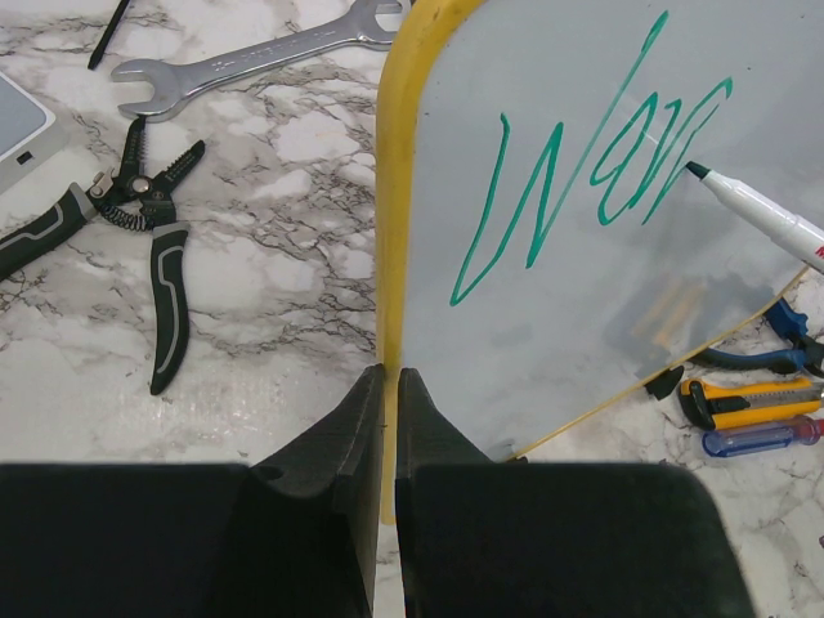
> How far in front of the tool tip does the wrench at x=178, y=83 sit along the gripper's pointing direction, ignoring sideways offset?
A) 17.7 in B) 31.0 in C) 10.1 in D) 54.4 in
C) 10.1 in
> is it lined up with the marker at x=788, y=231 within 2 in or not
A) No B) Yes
A) No
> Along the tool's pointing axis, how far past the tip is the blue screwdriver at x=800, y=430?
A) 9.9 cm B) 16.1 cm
A) 9.9 cm
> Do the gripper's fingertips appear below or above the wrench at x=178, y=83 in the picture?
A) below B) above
A) below
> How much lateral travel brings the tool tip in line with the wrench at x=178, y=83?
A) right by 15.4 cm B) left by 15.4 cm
B) left by 15.4 cm
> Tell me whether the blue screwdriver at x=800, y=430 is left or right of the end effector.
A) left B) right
B) right
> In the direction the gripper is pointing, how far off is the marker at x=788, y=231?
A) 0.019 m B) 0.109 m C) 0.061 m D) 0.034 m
D) 0.034 m
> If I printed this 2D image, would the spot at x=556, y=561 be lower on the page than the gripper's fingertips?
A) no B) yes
B) yes
